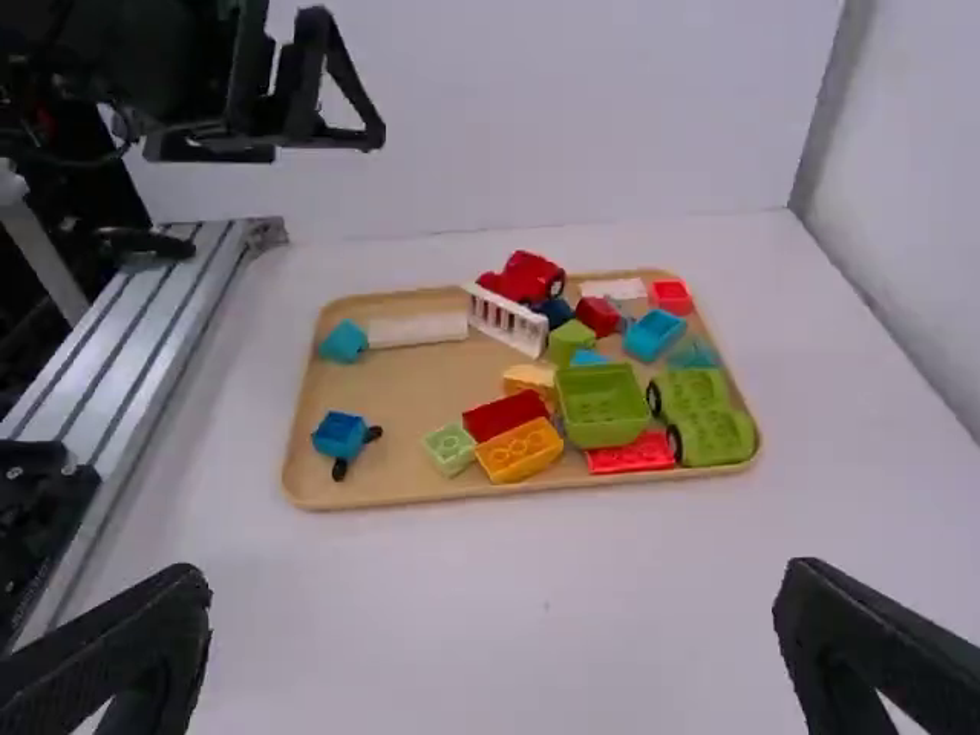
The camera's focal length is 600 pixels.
<question>How far should the hand move laterally to line up with the yellow block seen at (518,452) in inches? Reply in plain English.</question>
<answer>It's 0.7 inches to the right.</answer>
<question>how far forward must the claw go to be level with the yellow block seen at (518,452)
Report lengths in inches. Reply in plain English.</question>
<answer>The yellow block seen at (518,452) is 12.5 inches ahead.</answer>
